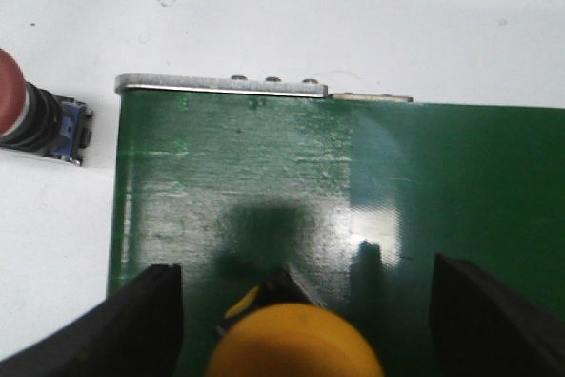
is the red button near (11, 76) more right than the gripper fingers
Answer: Nope.
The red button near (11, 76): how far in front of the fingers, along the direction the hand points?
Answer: 7.7 centimetres.
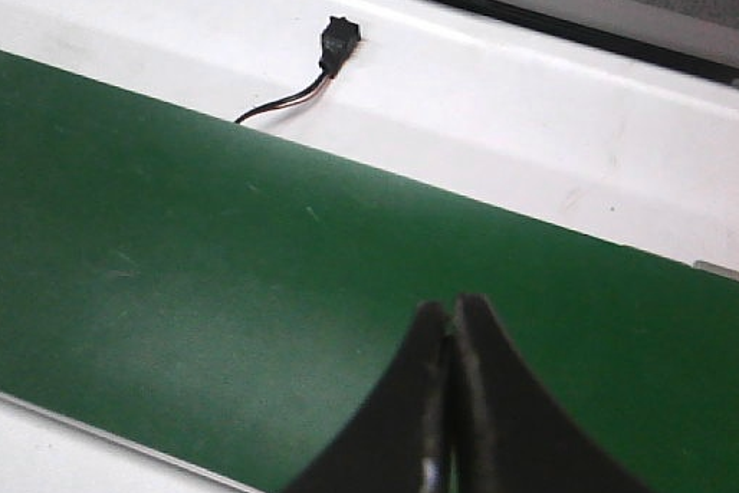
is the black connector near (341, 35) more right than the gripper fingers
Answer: Nope.
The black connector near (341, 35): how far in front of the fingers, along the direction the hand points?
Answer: 35.7 centimetres.
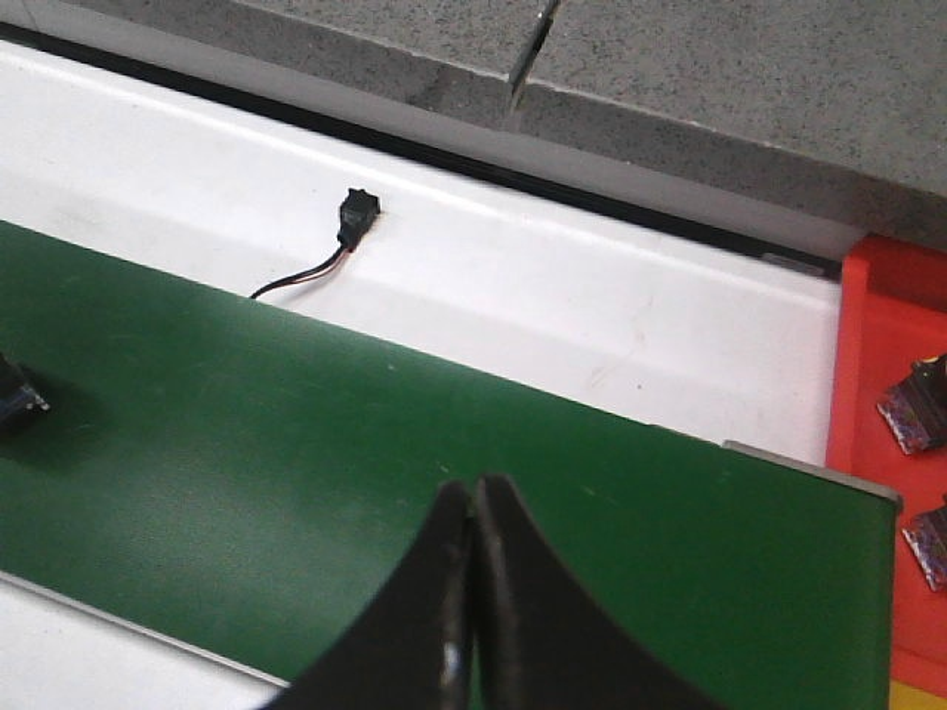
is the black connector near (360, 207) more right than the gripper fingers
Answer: Nope.
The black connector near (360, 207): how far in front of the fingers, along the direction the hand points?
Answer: 35.6 centimetres.
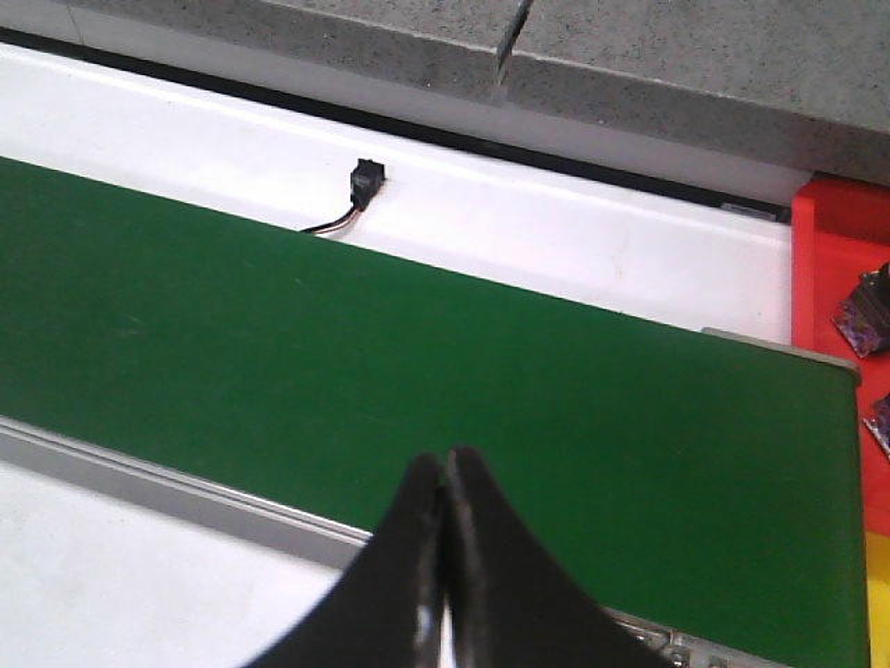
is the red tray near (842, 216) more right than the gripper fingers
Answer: Yep.
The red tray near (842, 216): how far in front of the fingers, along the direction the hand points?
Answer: 35.8 centimetres.
